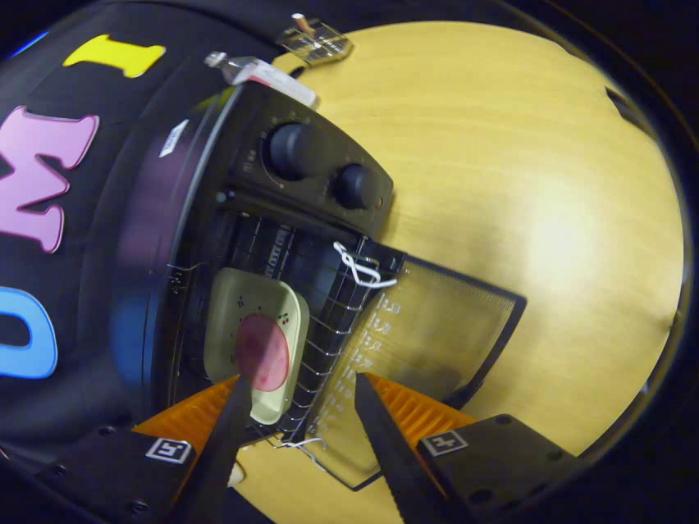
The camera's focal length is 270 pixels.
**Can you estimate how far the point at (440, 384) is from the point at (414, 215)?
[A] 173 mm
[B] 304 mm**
[A] 173 mm

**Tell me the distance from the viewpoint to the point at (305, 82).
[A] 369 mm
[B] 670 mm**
[A] 369 mm

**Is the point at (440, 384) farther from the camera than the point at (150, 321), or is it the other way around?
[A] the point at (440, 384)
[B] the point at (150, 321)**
[A] the point at (440, 384)

